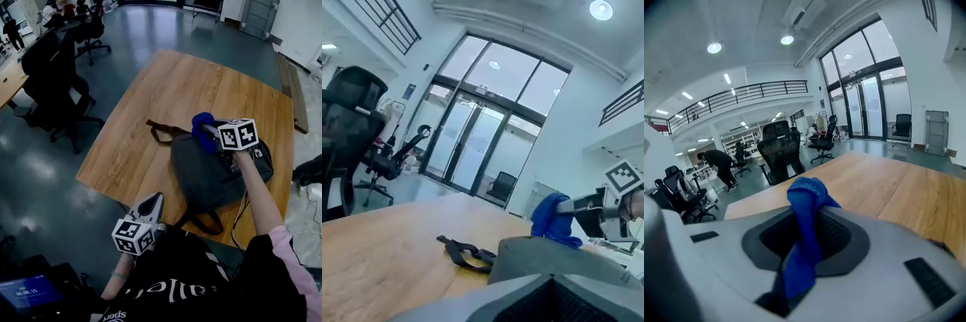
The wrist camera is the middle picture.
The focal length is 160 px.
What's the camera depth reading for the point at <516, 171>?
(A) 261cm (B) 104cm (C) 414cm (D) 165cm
(C) 414cm
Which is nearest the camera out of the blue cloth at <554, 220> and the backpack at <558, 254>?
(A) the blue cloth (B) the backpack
(B) the backpack
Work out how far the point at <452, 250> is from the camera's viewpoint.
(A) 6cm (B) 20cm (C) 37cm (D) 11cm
(C) 37cm
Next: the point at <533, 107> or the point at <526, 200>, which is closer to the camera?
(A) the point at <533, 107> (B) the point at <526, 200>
(B) the point at <526, 200>
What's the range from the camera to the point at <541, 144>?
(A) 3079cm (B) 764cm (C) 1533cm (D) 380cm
(D) 380cm
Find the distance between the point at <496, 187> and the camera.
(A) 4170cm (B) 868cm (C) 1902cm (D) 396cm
(D) 396cm
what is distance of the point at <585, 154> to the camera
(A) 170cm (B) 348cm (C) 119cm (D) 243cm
(B) 348cm
